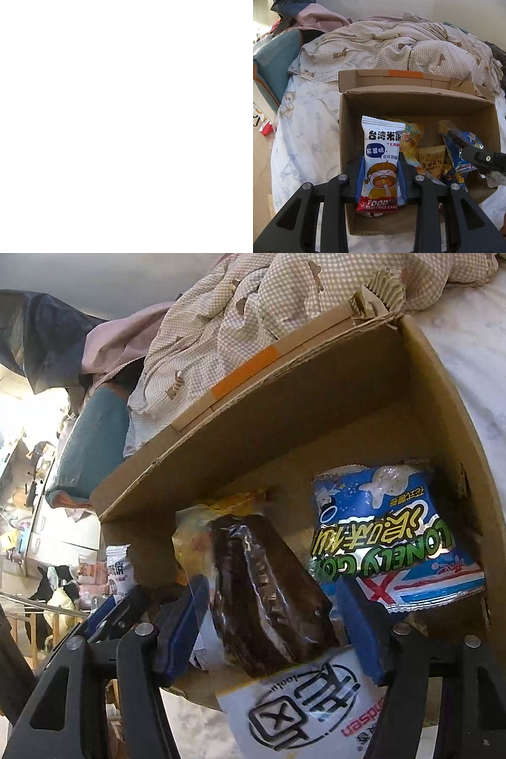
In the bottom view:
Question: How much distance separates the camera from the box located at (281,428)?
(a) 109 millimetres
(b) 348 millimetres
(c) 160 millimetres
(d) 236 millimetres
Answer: c

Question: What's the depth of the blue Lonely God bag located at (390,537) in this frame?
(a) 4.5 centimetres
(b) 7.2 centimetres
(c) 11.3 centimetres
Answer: c

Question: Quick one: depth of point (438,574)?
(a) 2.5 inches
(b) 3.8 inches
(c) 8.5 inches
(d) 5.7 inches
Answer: b

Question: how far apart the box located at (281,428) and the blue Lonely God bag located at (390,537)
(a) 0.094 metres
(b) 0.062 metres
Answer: a

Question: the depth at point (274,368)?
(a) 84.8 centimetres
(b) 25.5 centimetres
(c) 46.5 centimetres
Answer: b

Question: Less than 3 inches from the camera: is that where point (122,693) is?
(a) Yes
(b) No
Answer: a

